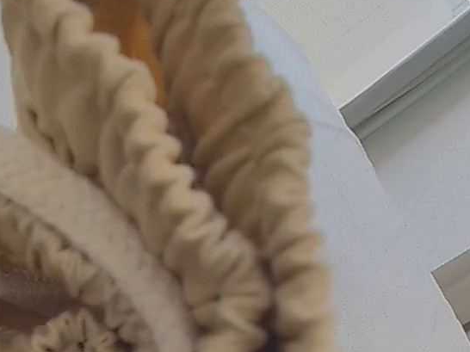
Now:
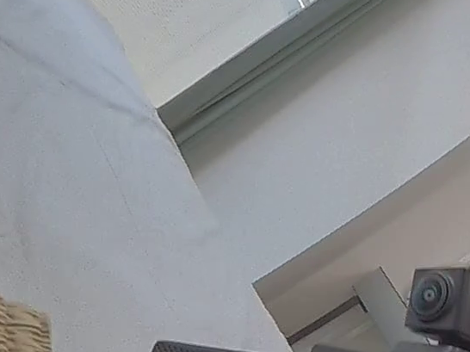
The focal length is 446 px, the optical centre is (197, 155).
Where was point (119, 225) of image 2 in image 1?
[350, 229]
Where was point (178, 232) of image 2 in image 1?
[382, 231]
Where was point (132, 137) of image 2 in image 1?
[338, 151]
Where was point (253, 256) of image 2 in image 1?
[433, 250]
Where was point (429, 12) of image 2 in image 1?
out of view
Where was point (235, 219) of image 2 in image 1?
[411, 213]
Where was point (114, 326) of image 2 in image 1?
[363, 301]
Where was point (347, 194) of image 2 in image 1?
out of view
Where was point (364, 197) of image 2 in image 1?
out of view
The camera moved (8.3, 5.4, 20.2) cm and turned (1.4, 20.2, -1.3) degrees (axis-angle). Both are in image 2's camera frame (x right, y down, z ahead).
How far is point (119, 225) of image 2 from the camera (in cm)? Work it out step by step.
In image 1: (350, 229)
Lens distortion: too large to triangulate
Estimated depth ≈ 53.2 cm
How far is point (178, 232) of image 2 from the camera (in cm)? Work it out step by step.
In image 1: (382, 231)
Lens distortion: too large to triangulate
Estimated depth ≈ 74.1 cm
